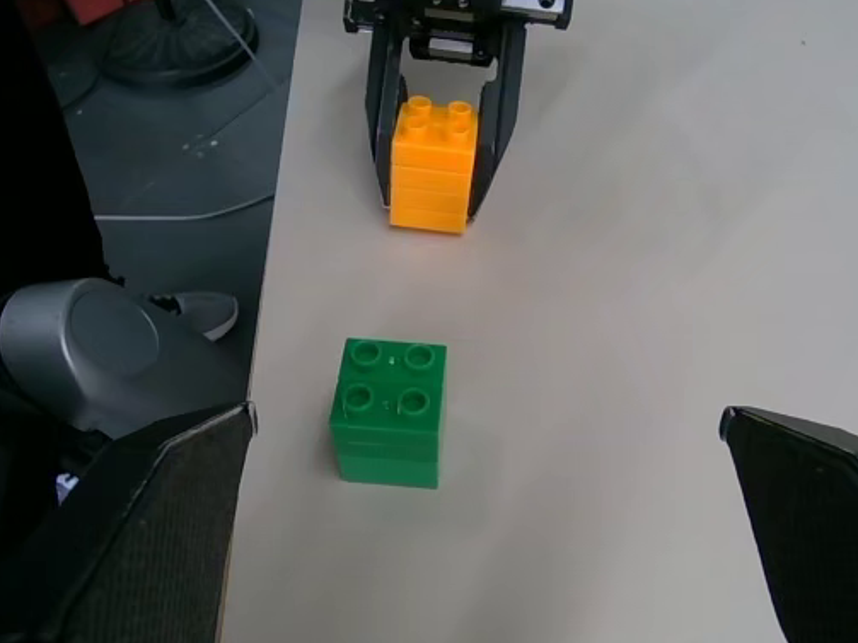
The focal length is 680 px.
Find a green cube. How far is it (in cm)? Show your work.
Position in the image: (386, 413)
Edge pixels: (334, 407), (442, 416)
Apparent span = sqrt((442 - 334)^2 + (416 - 407)^2) = 108 px
Physical span ≈ 3.0 cm
Depth = focal length * physical span / apparent span = 680 * 3.0 / 108 = 18.9 cm
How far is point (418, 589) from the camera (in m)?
0.196
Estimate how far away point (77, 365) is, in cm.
35.6
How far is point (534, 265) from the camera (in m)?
0.272
